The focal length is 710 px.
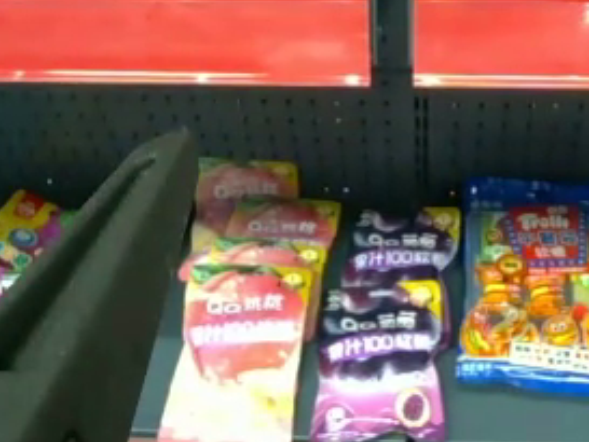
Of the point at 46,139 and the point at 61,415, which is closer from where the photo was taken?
the point at 61,415

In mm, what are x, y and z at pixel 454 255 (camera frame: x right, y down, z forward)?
(157, 34, 670)

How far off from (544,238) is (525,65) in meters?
0.408

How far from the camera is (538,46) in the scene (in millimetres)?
264

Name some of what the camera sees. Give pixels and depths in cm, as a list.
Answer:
- candy bags (378,352): 60.9 cm

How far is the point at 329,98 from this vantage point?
0.679m

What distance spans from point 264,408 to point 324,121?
0.277 meters

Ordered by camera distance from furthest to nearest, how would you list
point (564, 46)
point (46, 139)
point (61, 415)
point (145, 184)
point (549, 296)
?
point (46, 139) > point (549, 296) > point (564, 46) > point (145, 184) > point (61, 415)

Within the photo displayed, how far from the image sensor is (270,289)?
64.7 cm

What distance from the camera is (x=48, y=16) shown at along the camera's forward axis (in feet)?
1.027

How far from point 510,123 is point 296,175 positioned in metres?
0.230

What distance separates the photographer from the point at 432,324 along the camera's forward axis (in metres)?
0.622

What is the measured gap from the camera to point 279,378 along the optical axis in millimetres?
608

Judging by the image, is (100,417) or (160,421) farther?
(160,421)

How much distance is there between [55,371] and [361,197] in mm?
692

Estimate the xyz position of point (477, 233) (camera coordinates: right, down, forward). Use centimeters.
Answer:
(17.7, 1.3, 65.6)

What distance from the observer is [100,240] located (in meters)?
0.101

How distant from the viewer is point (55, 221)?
796 millimetres
